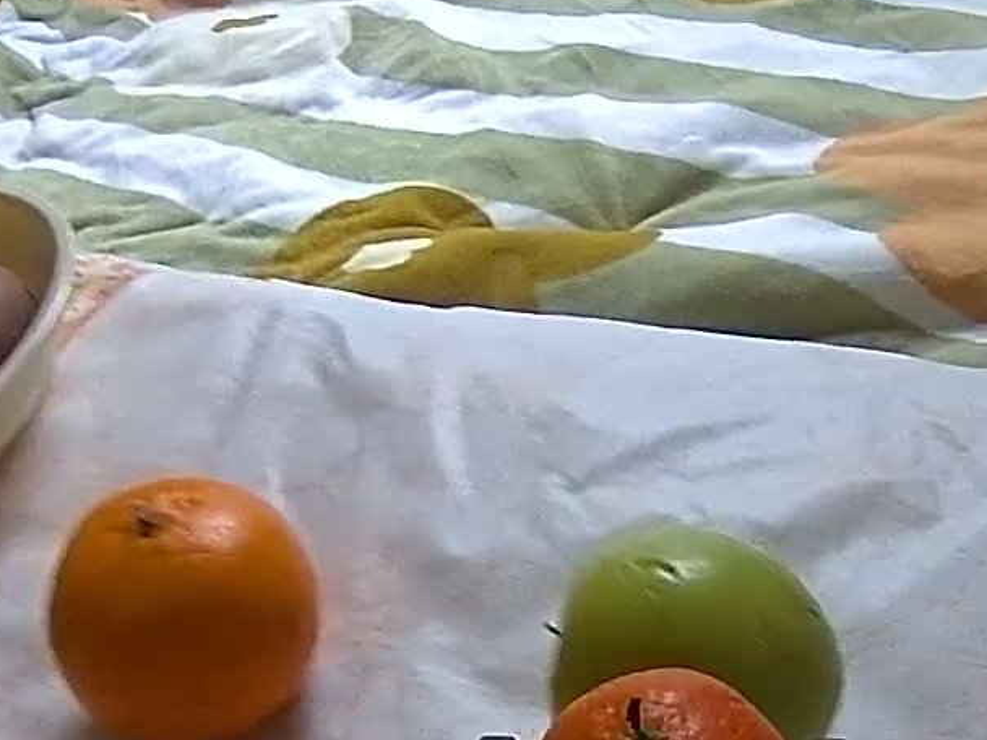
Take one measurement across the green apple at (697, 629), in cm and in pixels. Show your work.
Physical size: about 5.0 cm
Edge pixels: (566, 607), (838, 653)
Size in the image = sqrt((838 - 566)^2 + (653 - 607)^2) = 276 px
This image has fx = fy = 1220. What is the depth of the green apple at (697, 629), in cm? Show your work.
Depth = focal length * physical size / size in the image = 1220 * 5.0 / 276 = 22.1 cm
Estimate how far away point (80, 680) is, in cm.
23.1
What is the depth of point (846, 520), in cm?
28.5
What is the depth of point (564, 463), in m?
0.30
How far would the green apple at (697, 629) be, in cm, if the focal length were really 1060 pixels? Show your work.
Depth = focal length * physical size / size in the image = 1060 * 5.0 / 276 = 19.2 cm
